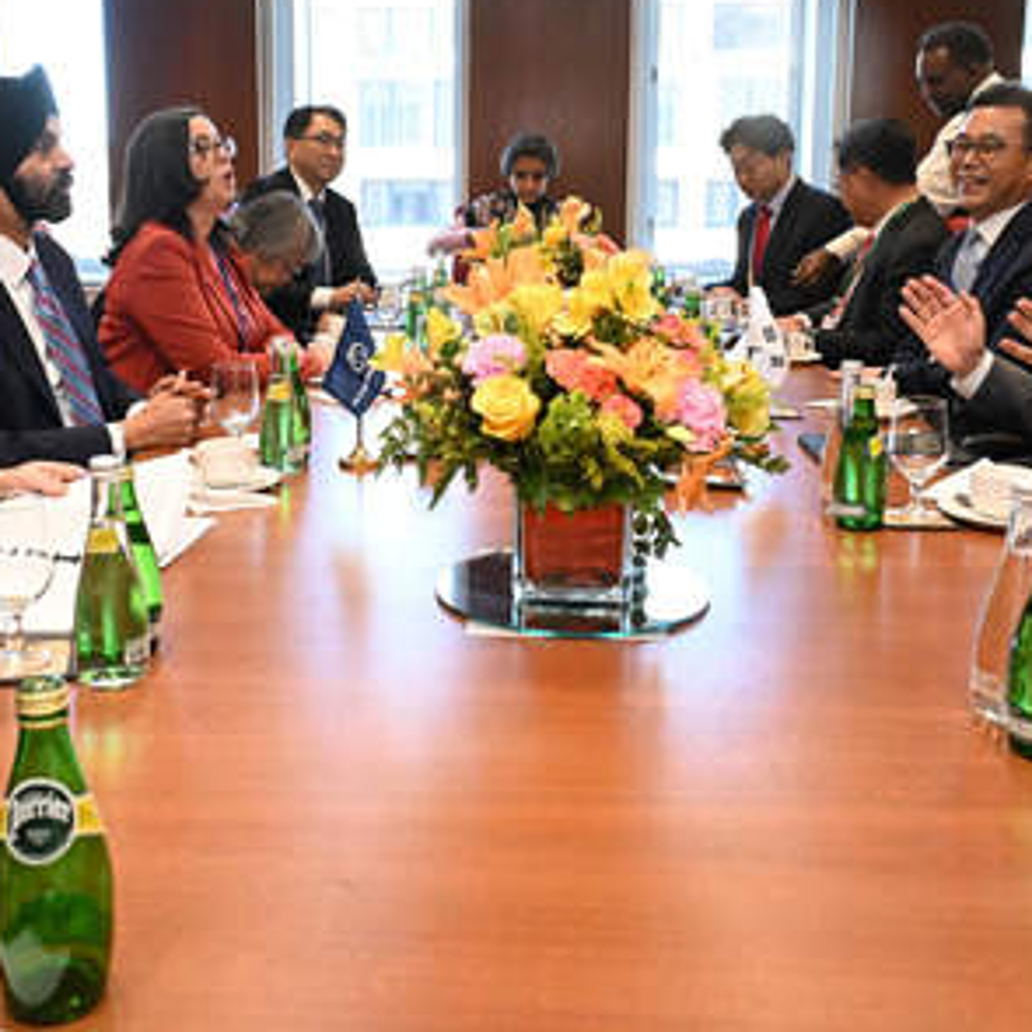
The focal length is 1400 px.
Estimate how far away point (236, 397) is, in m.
2.375
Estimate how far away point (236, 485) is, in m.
2.310
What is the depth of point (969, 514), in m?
2.066
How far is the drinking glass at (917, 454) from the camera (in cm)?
202.7
